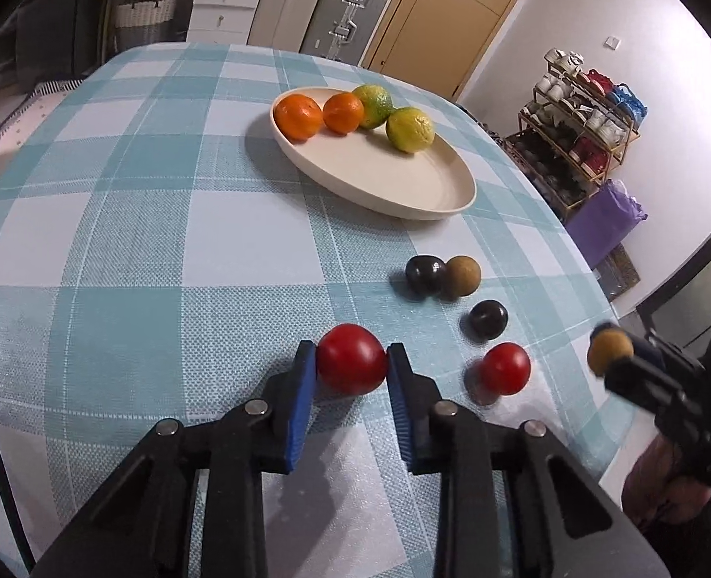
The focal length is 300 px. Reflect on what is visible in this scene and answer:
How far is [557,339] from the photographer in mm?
213

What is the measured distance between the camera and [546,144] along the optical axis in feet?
4.415

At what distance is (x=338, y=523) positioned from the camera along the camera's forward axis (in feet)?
0.303

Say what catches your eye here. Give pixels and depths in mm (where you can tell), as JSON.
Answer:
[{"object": "cream plate", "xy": [408, 187], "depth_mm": 236}, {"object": "purple bag", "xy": [608, 219]}, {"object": "shoe rack", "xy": [584, 129], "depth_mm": 1026}, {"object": "red tomato", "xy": [351, 366], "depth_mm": 111}, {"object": "brown fruit", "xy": [463, 275], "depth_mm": 172}]

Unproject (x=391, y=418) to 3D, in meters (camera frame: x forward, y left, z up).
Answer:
(0.128, -0.016, -0.059)

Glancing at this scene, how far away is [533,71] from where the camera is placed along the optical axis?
4.441 feet

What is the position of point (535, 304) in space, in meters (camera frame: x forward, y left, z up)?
(0.225, -0.156, -0.015)

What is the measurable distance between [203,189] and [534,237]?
0.333m

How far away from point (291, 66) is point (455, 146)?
0.260m

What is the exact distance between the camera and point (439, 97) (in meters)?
0.519

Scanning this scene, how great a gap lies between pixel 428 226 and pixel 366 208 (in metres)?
0.061

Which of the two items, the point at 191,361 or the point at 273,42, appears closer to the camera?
the point at 191,361

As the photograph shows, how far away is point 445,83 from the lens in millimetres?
1832

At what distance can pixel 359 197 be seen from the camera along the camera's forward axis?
17.5 centimetres

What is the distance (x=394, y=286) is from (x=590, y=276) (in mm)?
348

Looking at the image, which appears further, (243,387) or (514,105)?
(514,105)

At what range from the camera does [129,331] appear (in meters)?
0.101

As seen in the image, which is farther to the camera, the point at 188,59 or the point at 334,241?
the point at 188,59
